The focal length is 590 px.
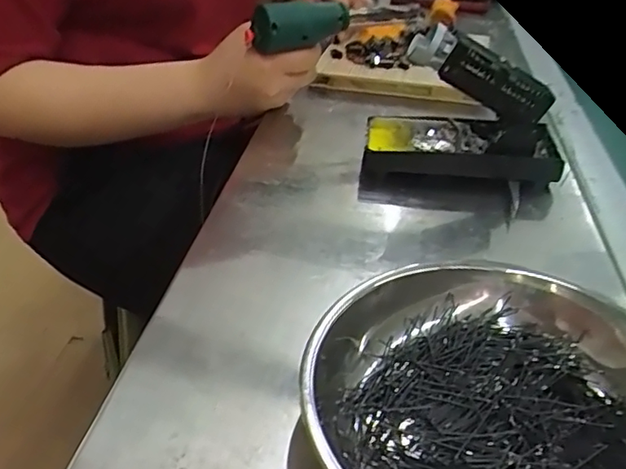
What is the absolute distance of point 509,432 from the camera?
285 mm

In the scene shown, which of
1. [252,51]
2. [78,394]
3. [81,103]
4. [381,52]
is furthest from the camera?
[78,394]

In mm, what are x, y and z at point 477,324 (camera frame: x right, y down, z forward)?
(96, 52, 343)

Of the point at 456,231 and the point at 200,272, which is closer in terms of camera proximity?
the point at 456,231

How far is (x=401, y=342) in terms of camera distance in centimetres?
34.2

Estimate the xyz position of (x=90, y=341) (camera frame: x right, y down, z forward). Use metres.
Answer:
(-0.484, 0.233, 1.279)

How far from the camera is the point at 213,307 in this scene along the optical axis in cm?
71.5

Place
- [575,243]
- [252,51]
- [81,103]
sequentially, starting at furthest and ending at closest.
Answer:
[81,103], [252,51], [575,243]

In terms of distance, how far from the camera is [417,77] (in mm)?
631

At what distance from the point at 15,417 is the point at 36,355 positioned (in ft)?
0.480

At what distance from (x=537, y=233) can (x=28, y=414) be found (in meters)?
1.279

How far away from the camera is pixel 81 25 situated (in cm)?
67.5

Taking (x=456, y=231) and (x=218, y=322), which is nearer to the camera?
(x=456, y=231)

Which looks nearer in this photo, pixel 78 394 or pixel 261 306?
pixel 261 306

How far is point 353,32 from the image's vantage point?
73.4 cm

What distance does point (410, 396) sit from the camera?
310mm

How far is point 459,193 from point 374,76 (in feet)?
0.777

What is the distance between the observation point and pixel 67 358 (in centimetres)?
130.1

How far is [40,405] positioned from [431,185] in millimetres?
1188

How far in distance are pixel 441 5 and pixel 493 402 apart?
0.773 m

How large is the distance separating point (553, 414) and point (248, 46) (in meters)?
0.416

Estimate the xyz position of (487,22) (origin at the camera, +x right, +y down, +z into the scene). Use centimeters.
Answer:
(30.3, -36.8, 102.3)

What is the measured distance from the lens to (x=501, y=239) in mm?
492
